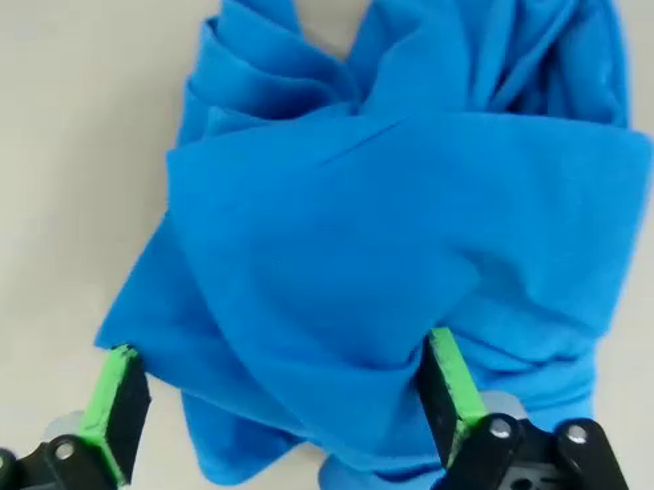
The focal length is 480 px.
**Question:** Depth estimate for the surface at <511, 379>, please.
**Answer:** ~13.8cm

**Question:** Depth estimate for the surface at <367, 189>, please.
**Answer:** ~10.7cm

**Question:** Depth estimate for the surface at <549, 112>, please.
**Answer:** ~14.5cm

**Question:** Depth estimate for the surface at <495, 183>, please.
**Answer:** ~10.7cm

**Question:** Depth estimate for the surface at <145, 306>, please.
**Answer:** ~12.8cm

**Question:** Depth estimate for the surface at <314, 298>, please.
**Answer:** ~11.4cm

